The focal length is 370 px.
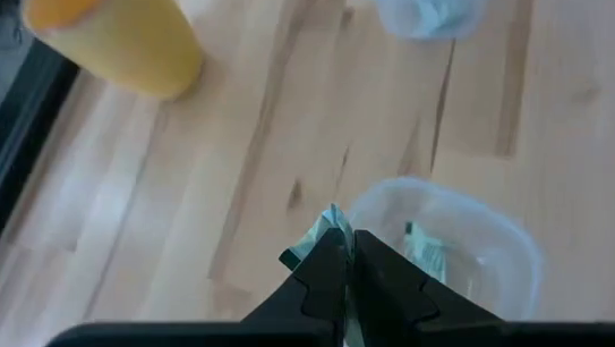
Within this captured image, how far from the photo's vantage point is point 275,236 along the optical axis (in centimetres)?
24.0

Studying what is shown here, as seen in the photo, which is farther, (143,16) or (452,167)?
(143,16)

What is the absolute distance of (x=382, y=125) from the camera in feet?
0.791

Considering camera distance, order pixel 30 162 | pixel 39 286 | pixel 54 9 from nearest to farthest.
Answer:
pixel 54 9 < pixel 39 286 < pixel 30 162

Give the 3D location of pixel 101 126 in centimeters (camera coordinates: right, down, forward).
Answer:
(-18.8, -4.3, 33.9)

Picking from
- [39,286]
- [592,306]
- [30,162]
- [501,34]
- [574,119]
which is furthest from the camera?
[30,162]

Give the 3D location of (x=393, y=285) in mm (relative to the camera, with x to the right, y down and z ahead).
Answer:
(17, 22, 70)

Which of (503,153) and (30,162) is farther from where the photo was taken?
(30,162)

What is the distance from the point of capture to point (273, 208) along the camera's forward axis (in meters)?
0.248

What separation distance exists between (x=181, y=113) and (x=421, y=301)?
0.284 metres

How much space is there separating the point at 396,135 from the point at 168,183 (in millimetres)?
177

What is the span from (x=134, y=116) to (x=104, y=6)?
119 millimetres

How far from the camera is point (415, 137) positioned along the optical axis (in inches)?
9.07

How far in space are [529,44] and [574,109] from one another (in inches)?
2.00

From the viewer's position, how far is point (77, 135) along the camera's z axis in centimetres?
34.5

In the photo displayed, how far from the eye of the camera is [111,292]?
270mm

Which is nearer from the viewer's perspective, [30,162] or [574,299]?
[574,299]

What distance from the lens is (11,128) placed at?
357 millimetres

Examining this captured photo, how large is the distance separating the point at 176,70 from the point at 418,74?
0.599 ft

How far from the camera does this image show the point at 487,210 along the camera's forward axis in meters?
0.201

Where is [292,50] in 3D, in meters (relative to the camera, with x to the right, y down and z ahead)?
(-0.011, -0.096, 0.290)

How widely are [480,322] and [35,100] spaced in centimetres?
43.4

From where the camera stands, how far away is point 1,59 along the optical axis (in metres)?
2.276
